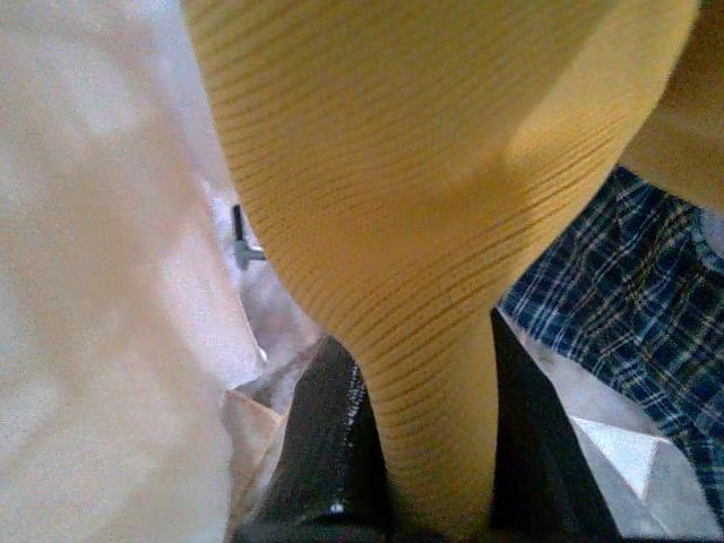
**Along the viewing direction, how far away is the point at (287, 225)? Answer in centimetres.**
Approximately 6.3 centimetres.

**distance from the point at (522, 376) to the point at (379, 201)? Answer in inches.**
Approximately 1.4 inches.

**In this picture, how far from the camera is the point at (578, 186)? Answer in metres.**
Approximately 0.063 metres.

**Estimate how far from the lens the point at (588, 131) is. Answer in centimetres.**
Approximately 6.2 centimetres.

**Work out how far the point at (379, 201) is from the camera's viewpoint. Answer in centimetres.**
Approximately 5.9 centimetres.

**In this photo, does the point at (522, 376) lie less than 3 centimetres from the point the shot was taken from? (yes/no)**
No.

